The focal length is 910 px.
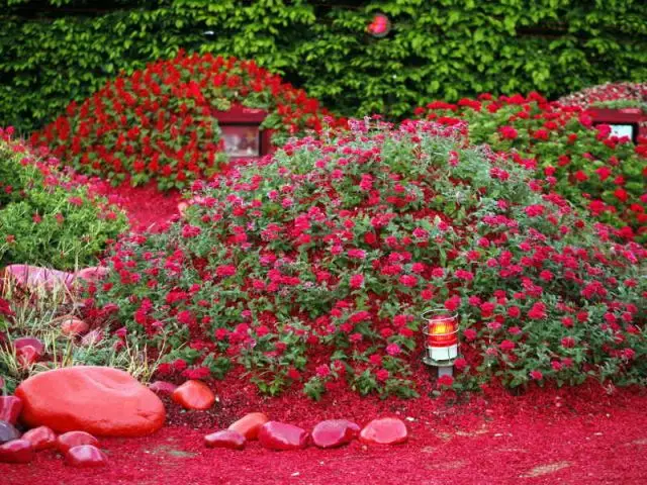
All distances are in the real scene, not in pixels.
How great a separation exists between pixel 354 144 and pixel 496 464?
242cm

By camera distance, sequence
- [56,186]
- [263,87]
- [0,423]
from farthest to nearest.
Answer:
[263,87] → [56,186] → [0,423]

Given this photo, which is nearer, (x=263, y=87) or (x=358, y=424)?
(x=358, y=424)

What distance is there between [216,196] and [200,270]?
28.2 inches

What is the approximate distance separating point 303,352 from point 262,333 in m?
0.23

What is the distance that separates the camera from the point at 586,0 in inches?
408

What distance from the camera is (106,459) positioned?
12.1 ft

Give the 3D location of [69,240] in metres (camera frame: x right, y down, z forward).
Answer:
(-1.75, -0.01, 6.29)

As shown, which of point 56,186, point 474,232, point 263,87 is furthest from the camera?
point 263,87

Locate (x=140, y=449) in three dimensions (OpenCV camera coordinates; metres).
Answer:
(-0.79, 0.89, 3.92)

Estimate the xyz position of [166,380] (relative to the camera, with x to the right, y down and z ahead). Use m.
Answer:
(-0.79, 0.70, 4.61)

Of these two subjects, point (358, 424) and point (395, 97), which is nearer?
point (358, 424)

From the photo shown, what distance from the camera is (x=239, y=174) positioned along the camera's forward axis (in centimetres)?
583

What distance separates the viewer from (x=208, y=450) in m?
3.91

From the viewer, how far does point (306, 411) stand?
429cm

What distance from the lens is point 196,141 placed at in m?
8.51

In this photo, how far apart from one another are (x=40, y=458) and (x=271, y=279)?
153cm

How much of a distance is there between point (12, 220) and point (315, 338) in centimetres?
280

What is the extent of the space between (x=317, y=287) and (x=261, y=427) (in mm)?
891

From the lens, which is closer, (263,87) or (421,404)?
(421,404)

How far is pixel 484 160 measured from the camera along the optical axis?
18.4 ft

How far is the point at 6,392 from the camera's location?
168 inches

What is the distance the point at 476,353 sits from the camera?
4.61 m
